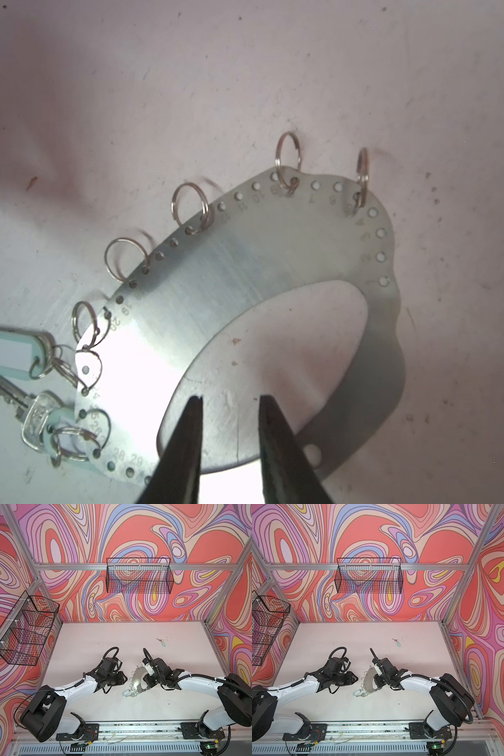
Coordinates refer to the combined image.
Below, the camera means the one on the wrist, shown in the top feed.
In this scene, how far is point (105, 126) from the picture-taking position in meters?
0.154

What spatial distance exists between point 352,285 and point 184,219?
0.280 ft

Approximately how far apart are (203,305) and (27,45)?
0.642ft

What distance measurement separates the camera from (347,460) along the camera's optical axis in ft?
0.395

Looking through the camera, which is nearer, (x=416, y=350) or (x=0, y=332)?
(x=416, y=350)

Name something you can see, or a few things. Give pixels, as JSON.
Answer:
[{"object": "keyring", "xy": [205, 204]}]

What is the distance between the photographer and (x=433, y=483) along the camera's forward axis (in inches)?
4.58

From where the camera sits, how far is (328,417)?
0.123 metres

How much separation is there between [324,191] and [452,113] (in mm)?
62

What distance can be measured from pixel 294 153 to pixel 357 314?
0.075 meters

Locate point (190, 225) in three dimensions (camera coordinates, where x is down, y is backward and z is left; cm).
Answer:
(-1.2, -14.1, 3.2)

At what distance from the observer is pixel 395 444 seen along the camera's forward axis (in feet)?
0.392

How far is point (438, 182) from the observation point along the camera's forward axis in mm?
129

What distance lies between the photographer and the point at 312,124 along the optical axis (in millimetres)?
139

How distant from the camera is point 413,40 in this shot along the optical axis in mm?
138

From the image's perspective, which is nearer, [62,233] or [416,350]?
[416,350]

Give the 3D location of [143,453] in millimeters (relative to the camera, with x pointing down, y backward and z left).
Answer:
(90, -130, 52)
